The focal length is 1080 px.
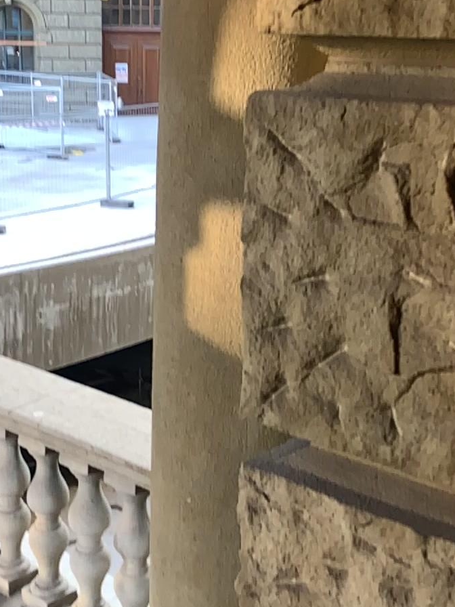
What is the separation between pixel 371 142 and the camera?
4.10 feet

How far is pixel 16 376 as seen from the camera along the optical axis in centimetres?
396

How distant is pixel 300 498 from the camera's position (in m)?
1.44

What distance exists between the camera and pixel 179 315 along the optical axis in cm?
204

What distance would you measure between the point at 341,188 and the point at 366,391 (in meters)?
0.25

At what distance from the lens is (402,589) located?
1.35 meters

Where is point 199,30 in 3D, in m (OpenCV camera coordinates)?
(-0.05, -0.49, 1.91)

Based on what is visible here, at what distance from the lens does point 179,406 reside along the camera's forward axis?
2.10 meters

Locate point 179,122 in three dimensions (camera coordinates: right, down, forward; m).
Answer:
(-0.09, -0.33, 1.97)

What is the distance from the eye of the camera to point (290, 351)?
1.37 m

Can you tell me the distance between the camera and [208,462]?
2079mm

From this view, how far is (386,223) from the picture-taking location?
1255 mm

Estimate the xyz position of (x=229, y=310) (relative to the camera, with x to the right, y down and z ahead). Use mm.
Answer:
(4, 12, 1957)
